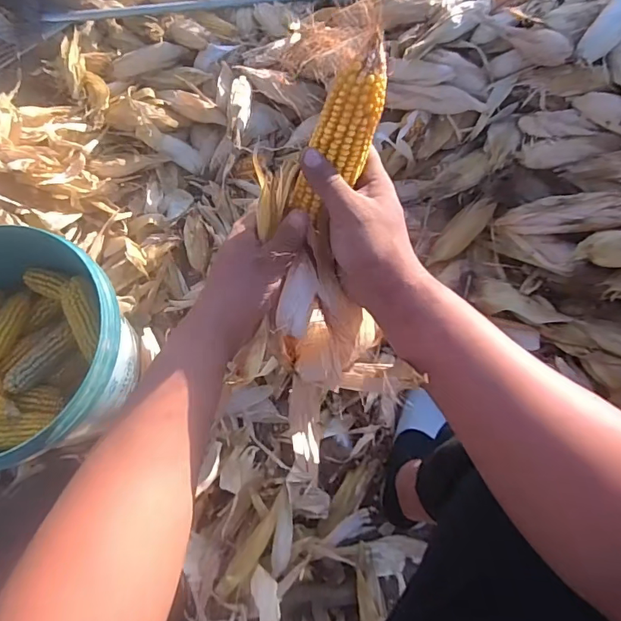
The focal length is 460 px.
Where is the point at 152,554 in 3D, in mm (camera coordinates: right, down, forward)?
(-112, 164, 339)

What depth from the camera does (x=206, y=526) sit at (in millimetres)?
822

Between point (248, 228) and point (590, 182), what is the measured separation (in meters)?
0.797

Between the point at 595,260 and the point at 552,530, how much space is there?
0.617m

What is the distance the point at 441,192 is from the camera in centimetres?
91.8

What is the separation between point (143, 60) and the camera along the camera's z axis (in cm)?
107.2

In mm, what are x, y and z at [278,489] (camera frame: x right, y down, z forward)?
(-62, 291, 835)

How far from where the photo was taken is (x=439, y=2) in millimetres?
914

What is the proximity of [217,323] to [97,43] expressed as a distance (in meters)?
1.112

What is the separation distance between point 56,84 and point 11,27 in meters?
0.215

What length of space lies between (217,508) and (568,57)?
102.2 centimetres

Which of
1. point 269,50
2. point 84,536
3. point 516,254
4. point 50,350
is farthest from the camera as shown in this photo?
point 269,50

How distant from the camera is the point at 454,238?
962 millimetres

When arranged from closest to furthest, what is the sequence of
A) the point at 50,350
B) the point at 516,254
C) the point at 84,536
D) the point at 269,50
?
the point at 84,536 < the point at 50,350 < the point at 516,254 < the point at 269,50

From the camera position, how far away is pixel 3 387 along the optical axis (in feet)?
2.169

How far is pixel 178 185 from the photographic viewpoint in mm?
1038

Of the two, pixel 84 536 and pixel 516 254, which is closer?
pixel 84 536

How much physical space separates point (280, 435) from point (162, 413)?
522mm

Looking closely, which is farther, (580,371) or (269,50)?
(269,50)

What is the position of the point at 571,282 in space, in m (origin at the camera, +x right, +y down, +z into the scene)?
(0.446, -0.059, 0.872)

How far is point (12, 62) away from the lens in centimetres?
101.1

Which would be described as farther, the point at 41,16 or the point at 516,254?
the point at 41,16

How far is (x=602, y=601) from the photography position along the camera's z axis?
0.351 meters
